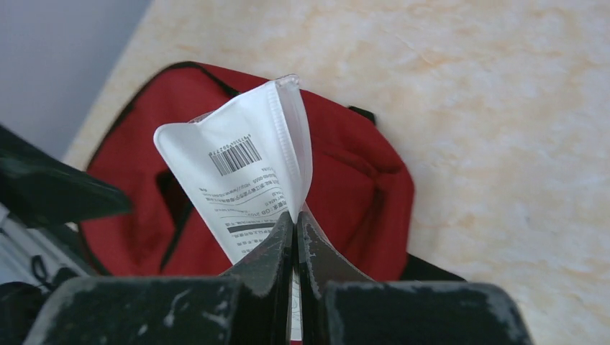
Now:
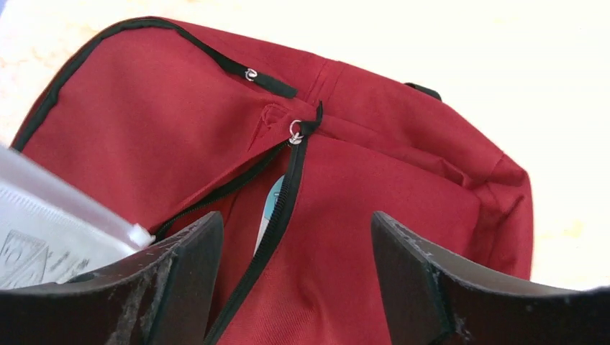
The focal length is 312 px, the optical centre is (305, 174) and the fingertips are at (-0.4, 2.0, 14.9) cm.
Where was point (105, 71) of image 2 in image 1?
[160, 92]
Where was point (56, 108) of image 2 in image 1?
[132, 113]
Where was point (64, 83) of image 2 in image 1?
[138, 98]
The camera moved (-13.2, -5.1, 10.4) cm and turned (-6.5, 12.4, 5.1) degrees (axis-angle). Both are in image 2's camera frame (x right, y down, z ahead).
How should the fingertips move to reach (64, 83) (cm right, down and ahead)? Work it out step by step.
In image 1: (138, 98)
Lens distortion: small
With the camera's turn undone = (138, 98) rotated by (6.5, -12.4, -5.1) degrees = (20, 65)
Parallax in x = 20 - 64 = -44 px
Pixels from centre = 20 - 305 = -285 px
Depth = (focal length · move right - pixels from centre · move ahead) / parallax = (312 · (-13.2) - (-285) · 10.4) / (-44) = (-4118.4 - (-2964)) / (-44) = -1154.4 / (-44) = 26.2 cm
Right of the camera ≈ -20.5 cm
Down from the camera ≈ -7.8 cm
Offset = (right, down, depth) - fingertips = (-20.5, -7.8, 26.2) - (-0.4, 2.0, 14.9) = (-20.1, -9.8, 11.3) cm
Between the fingers? no
